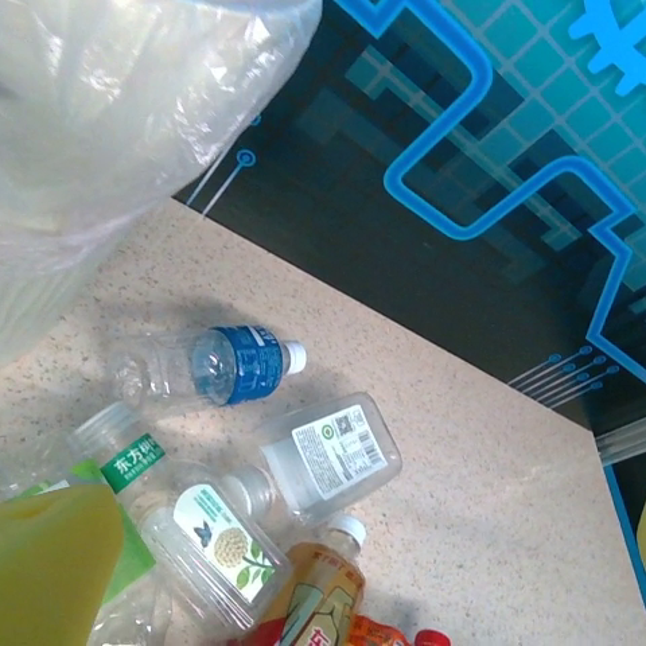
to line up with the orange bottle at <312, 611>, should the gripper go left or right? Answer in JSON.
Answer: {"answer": "left"}
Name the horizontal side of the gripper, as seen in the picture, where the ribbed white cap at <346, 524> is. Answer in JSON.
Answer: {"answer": "left"}
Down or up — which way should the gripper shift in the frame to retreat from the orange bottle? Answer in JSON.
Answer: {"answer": "up"}
